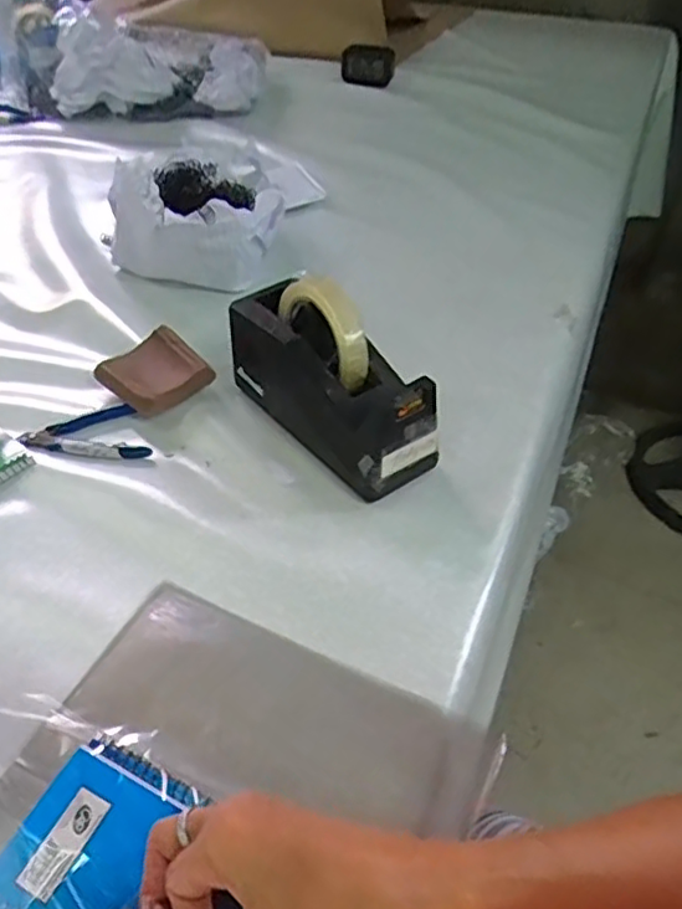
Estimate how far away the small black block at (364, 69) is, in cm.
117.0
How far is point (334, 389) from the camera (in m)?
0.540
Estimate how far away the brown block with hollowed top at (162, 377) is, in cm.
65.6
